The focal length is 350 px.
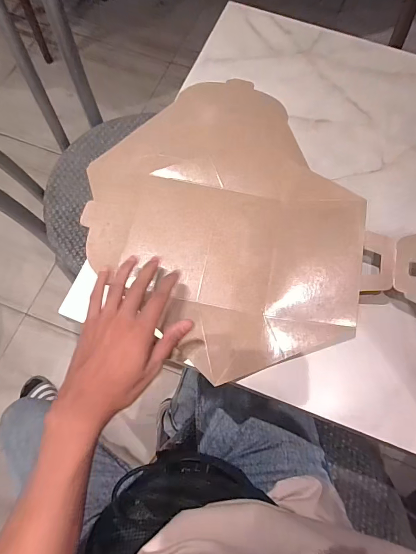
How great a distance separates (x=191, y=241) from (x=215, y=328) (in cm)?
11.8

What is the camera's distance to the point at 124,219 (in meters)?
0.463

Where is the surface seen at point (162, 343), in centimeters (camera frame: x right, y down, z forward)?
(-4.6, 6.8, 35.7)

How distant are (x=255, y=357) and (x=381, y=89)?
0.466 m

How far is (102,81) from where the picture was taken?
1327 mm

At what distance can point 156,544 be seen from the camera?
39.5 cm

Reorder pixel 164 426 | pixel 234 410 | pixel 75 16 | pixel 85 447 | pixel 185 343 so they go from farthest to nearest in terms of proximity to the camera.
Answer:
pixel 75 16
pixel 164 426
pixel 234 410
pixel 185 343
pixel 85 447

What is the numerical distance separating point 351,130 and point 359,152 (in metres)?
0.039

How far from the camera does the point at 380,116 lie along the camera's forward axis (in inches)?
20.99

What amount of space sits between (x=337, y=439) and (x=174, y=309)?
0.382 metres

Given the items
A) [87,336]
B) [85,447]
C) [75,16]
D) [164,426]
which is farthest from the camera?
[75,16]

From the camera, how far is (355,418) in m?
0.384

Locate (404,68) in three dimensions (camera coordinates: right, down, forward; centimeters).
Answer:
(31.5, -33.2, 56.9)

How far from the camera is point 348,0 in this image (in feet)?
5.351

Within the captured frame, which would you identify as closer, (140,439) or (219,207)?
(219,207)

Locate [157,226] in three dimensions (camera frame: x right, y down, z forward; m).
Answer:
(-0.065, -0.065, 0.464)

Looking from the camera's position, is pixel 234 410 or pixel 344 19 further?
pixel 344 19

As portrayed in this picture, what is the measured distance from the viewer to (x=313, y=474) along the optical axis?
0.483 metres

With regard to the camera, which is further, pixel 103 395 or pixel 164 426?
pixel 164 426

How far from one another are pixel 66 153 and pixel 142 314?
1.924ft

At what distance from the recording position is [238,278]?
439 millimetres

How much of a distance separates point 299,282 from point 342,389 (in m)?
0.132

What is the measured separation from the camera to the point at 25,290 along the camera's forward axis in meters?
1.278
